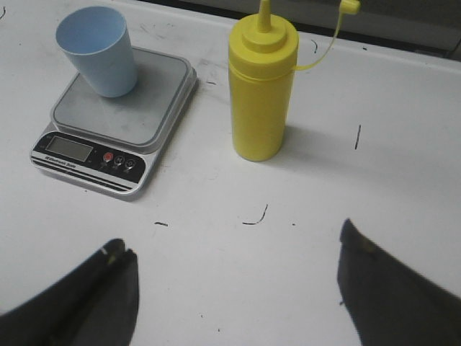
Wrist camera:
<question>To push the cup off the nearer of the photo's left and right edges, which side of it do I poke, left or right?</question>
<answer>right</answer>
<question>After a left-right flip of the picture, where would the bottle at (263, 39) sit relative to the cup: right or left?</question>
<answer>left</answer>
